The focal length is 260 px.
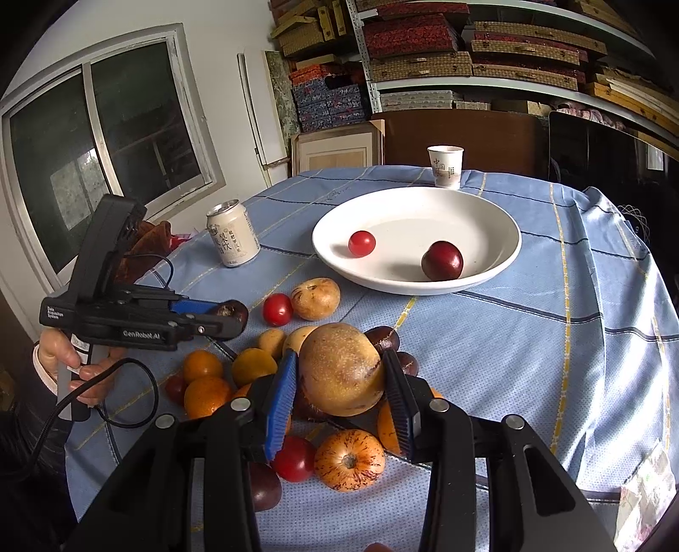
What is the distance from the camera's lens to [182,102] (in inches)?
38.51

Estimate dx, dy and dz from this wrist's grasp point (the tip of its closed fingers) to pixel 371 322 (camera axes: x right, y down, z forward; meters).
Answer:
(0.026, -0.007, 0.104)

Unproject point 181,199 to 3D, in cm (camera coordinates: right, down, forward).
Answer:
(-88.6, -49.9, 118.9)

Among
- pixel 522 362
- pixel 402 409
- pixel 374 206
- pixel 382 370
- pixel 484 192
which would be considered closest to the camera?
pixel 402 409

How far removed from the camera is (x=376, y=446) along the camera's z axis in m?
0.13

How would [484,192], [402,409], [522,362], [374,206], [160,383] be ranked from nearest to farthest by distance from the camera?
[402,409]
[522,362]
[160,383]
[374,206]
[484,192]

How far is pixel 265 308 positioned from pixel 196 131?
4.863 ft

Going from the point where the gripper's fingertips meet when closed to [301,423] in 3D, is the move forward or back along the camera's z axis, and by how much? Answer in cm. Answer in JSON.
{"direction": "forward", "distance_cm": 3.9}

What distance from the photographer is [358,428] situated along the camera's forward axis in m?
0.16

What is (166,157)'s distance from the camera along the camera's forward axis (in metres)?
1.07

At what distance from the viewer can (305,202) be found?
1.765 ft

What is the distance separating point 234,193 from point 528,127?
1615 millimetres

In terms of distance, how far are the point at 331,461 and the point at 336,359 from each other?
0.07 metres

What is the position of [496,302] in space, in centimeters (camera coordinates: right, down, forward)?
(15.0, 1.3, 22.1)

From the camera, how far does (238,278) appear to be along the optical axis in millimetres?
346

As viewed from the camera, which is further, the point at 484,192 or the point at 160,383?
the point at 484,192

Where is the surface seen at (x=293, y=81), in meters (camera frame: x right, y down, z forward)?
(-0.331, -1.420, 1.348)

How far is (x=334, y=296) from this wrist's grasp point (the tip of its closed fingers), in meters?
0.11

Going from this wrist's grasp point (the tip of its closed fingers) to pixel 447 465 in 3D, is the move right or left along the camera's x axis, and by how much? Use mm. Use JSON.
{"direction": "right", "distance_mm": 24}

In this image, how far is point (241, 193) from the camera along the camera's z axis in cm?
143.6

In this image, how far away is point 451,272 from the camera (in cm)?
22.2

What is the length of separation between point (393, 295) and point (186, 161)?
4.928 ft

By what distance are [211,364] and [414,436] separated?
0.18m

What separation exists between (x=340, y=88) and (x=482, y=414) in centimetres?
170.6

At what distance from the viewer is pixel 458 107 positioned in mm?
970

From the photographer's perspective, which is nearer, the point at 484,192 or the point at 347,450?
the point at 347,450

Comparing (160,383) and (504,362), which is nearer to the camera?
(504,362)
